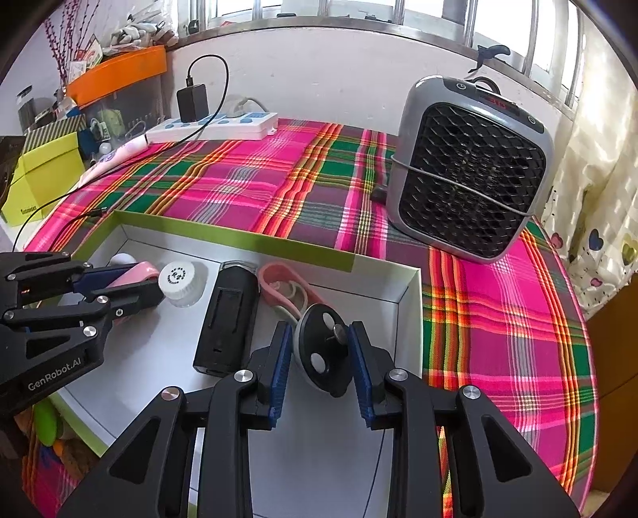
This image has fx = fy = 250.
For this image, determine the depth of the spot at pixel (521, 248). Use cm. 20.2 cm
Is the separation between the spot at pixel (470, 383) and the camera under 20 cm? yep
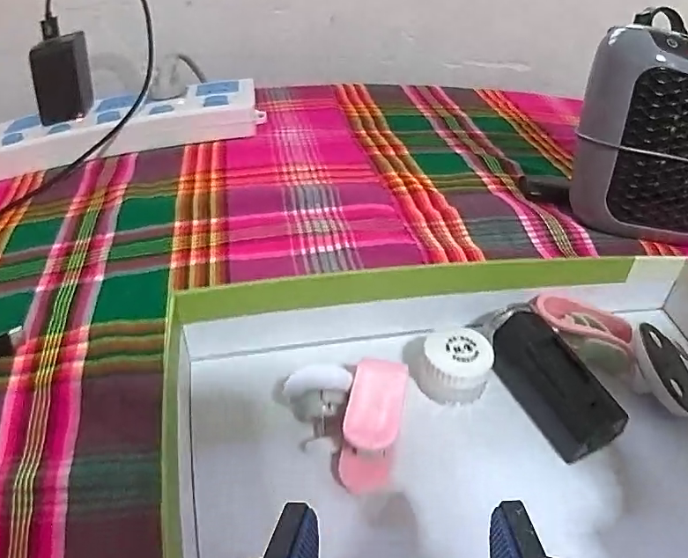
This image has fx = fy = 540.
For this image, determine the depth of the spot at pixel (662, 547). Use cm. 14.7 cm
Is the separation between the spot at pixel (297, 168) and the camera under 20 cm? nope
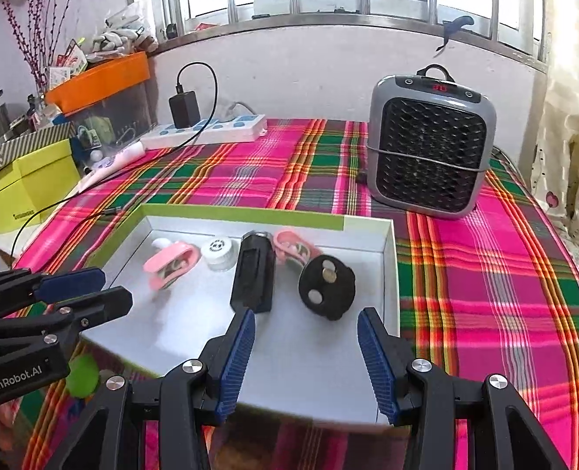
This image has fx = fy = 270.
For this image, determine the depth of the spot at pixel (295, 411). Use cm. 12.9 cm
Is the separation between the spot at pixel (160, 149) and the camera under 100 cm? yep
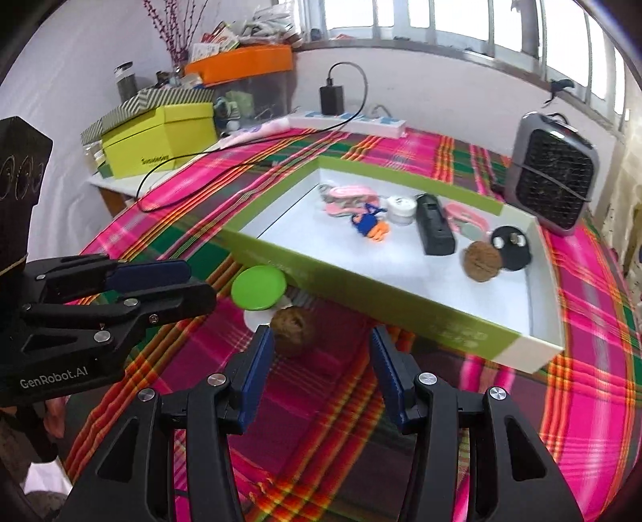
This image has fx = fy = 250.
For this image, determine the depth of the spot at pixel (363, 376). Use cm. 12.7 cm
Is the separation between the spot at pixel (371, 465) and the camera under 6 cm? nope
